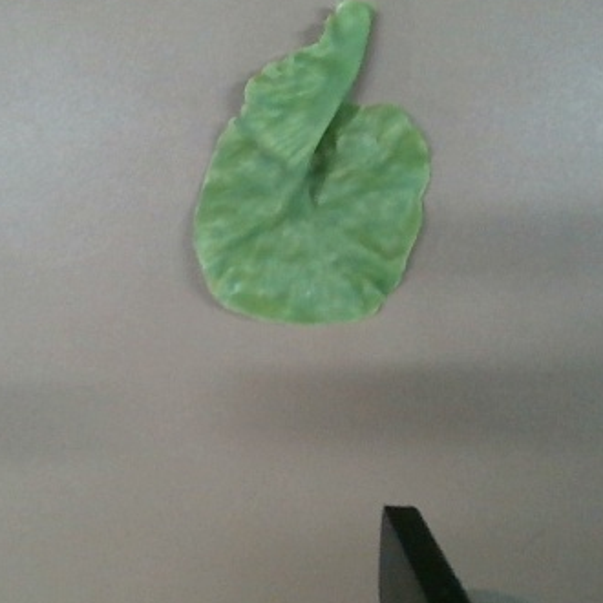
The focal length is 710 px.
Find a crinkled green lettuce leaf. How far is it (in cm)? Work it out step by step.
Location: (315, 183)
Edge pixels: (273, 319), (372, 23)
Apparent size = sqrt((372 - 273)**2 + (319 - 23)**2) = 312 px
Actual size ~ 14.1 cm
Distance from the camera = focal length * actual size / apparent size = 710 * 14.1 / 312 = 32.1 cm
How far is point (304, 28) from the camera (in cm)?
32.4
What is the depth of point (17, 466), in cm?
36.0
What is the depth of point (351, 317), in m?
0.331
